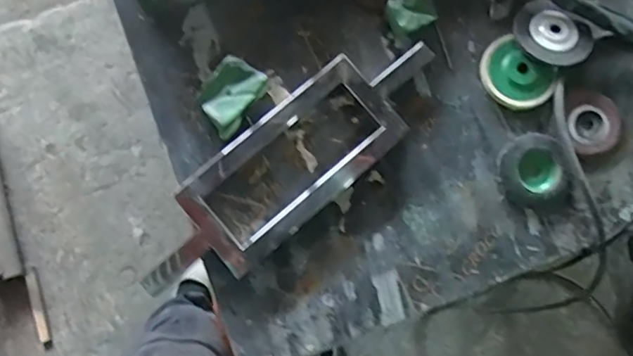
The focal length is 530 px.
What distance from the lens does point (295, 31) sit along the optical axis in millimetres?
691

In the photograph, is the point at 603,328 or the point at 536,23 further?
the point at 603,328

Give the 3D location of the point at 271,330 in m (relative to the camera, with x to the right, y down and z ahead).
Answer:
(-0.053, 0.182, 0.635)

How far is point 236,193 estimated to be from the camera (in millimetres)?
656

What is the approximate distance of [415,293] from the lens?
2.124ft

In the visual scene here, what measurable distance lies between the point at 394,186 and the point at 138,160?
0.947 metres

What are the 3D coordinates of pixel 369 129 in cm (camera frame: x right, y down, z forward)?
(6.5, -5.9, 64.7)

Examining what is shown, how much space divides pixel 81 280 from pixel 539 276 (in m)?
1.184

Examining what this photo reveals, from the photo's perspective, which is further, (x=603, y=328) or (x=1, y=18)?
(x=1, y=18)

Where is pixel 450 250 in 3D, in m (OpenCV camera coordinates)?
(0.165, 0.090, 0.655)

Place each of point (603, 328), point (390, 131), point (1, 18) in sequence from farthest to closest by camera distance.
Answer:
point (1, 18) → point (603, 328) → point (390, 131)

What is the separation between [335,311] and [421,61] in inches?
12.94

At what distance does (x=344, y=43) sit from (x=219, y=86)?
0.548 ft

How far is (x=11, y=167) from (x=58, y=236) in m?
0.227

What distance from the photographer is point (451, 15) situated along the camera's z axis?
0.696m

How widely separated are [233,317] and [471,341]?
2.966 feet

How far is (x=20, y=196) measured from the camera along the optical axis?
1.426 metres

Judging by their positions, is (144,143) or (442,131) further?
(144,143)

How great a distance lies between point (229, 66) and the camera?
65.8 centimetres

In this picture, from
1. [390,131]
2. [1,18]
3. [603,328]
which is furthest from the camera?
[1,18]

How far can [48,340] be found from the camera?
134.2cm

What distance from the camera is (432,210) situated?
0.662 meters

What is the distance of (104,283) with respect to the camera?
1.363 metres
